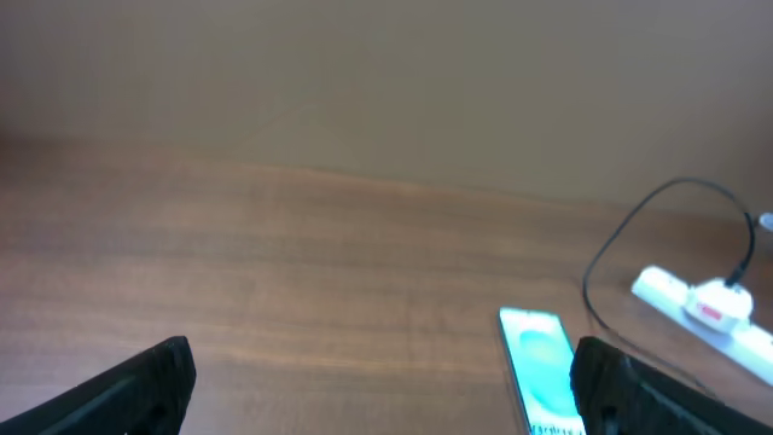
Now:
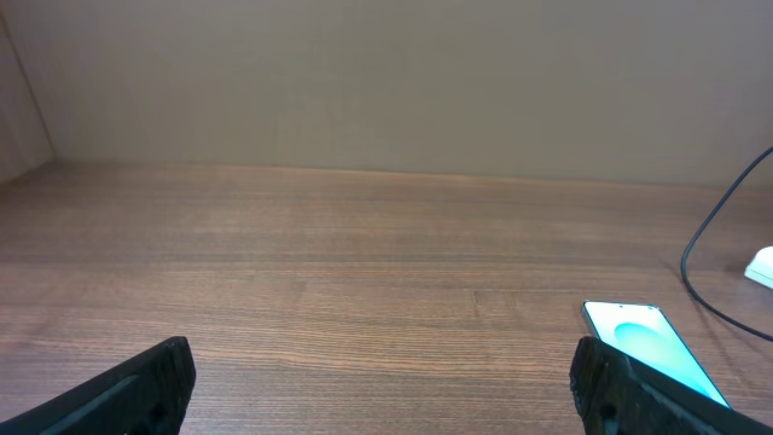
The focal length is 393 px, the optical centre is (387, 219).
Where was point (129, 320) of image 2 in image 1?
[82, 314]
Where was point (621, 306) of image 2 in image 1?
[528, 314]
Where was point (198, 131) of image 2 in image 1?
[152, 116]
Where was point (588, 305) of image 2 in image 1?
[502, 312]
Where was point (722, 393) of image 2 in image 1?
hidden
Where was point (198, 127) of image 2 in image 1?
[152, 113]
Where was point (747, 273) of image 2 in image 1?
[632, 290]
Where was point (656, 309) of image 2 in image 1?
[556, 318]
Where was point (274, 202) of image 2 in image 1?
[228, 197]
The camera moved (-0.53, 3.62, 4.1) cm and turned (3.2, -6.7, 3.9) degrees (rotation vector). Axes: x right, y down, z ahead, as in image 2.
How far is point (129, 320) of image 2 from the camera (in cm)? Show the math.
In image 1: (82, 314)
Lens distortion: small
Corrected for the turn = (82, 314) rotated by (-3.2, 6.7, -3.9) degrees = (153, 347)
Shift in y = 347 - 320 = 27 px
Pixels from centre = 347 - 219 = 128 px
Depth = (focal length * move down - pixels from centre * move ahead) / shift = (393 * 3.62 - 128 * 4.1) / 27 = (1422.66 - 524.8) / 27 = 897.86 / 27 = 33.3 cm
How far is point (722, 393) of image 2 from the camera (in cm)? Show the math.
In image 1: hidden, so can't triangulate
Depth by eye ≈ 29.2 cm
